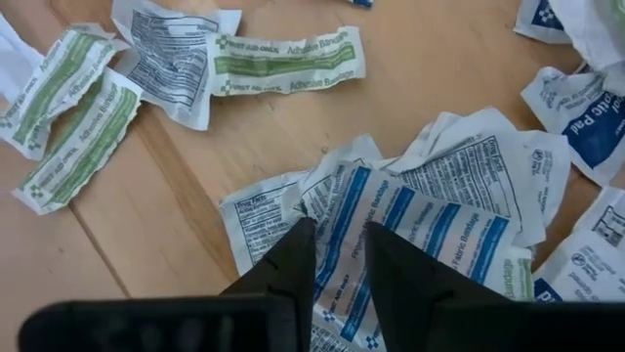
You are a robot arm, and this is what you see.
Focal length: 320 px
What depth does the camera see the blue-striped packet at pixel (439, 220) at in metres?
Answer: about 0.099 m
dist the surface at (22, 68) to the blue-striped packet at pixel (439, 220) in metres?
Answer: about 0.161 m
what depth is the surface at (420, 338) at
Measure in metres.
Answer: about 0.065 m
How far from the surface at (391, 201) is the surface at (420, 338) in metres?
Answer: about 0.045 m
I'd like the distance from the camera to the surface at (492, 117). Measure in metres.
Answer: about 0.096 m
